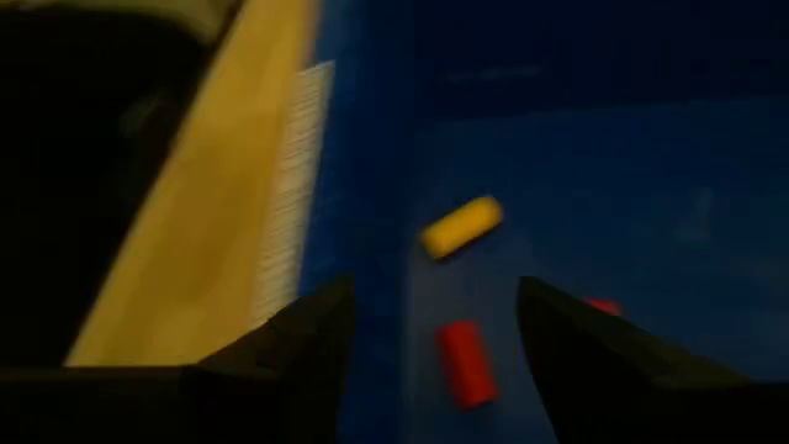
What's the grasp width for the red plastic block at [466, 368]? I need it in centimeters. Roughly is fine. about 3 centimeters
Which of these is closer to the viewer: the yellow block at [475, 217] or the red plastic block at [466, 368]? the red plastic block
